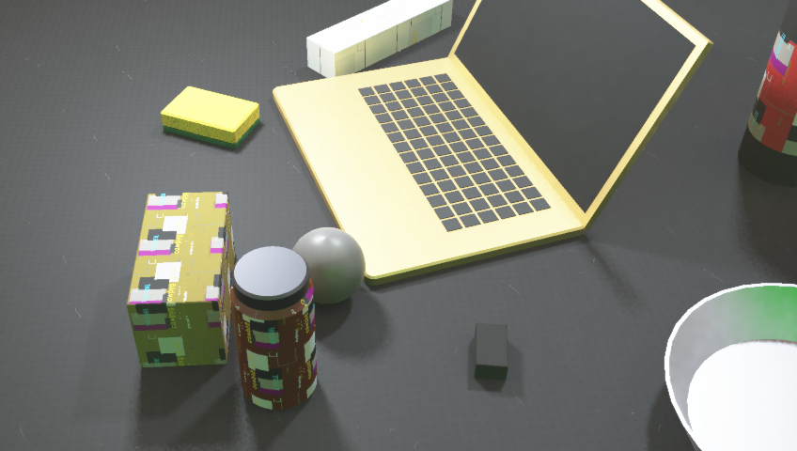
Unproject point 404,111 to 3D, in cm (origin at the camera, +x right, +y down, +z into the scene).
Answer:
(0.7, -12.7, 101.4)

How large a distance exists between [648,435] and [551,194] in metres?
0.285

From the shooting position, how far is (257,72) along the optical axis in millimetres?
1091

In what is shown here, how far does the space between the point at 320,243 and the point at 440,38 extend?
1.607 feet

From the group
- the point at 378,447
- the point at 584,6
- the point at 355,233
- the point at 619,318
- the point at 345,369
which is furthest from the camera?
the point at 584,6

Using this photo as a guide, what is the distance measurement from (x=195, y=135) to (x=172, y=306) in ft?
1.073

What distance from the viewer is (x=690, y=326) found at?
0.746 m

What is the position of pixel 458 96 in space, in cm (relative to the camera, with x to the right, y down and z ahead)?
(6.8, -14.8, 104.1)

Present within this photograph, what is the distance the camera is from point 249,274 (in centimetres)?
64.7

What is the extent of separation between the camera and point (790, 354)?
2.525ft

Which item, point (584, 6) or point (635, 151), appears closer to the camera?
point (635, 151)

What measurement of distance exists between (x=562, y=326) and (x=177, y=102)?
0.487 m

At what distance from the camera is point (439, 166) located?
0.939 metres

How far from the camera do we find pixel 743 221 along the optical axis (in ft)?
2.978

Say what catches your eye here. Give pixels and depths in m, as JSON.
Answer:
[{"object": "box", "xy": [376, 35], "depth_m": 1.091}, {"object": "sponge", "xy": [210, 116], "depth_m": 0.973}]

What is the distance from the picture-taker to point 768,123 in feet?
3.039

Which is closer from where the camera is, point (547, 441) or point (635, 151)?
point (547, 441)

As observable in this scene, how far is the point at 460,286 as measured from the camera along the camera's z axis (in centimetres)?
82.6
